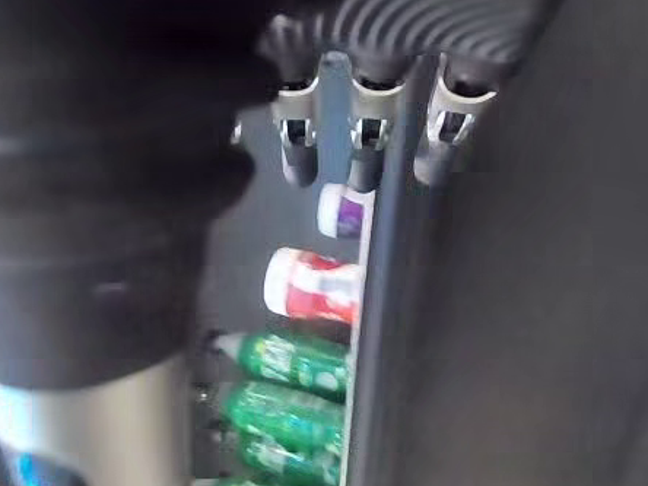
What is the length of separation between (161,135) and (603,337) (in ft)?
1.850

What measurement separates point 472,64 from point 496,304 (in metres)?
0.469

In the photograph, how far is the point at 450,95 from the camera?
12.6 centimetres

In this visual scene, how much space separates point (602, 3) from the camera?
0.429 meters

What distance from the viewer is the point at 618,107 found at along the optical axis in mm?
443

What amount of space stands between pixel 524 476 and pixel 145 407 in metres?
0.632

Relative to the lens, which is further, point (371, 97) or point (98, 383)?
point (371, 97)

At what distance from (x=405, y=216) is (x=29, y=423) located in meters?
0.207

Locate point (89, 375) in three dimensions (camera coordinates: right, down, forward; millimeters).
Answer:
(-36, 20, 65)

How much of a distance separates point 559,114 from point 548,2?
1.444ft

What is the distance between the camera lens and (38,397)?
0.214 feet

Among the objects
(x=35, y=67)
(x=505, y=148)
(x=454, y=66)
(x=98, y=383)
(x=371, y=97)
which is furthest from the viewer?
(x=505, y=148)

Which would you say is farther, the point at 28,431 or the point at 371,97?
the point at 371,97

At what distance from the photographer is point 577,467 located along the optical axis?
0.545m

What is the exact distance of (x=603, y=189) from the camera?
1.517ft

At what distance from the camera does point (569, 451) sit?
542 millimetres

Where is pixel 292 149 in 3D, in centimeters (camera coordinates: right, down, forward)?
(-1.2, -3.5, 16.8)

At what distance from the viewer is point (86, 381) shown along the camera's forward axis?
6.6cm

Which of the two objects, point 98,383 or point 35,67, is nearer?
point 35,67

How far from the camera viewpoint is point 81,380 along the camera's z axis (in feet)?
0.214

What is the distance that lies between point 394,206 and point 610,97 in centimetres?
32.9

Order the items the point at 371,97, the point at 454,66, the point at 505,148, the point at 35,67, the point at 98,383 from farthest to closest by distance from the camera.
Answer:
1. the point at 505,148
2. the point at 371,97
3. the point at 454,66
4. the point at 98,383
5. the point at 35,67

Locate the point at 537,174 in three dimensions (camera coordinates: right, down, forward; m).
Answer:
(0.222, -0.071, 0.474)
